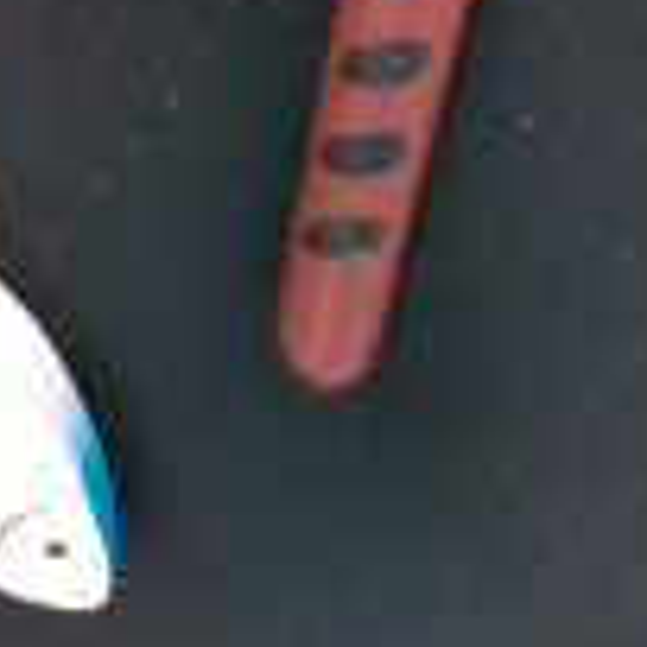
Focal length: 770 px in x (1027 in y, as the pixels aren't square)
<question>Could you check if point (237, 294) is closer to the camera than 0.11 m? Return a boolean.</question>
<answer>False</answer>
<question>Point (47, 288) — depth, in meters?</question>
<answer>0.162</answer>
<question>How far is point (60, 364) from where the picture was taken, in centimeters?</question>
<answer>16.5</answer>
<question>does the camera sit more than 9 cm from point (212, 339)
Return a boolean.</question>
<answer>True</answer>
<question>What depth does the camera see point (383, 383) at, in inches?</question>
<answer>6.5</answer>
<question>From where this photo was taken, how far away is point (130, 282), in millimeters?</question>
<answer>160</answer>
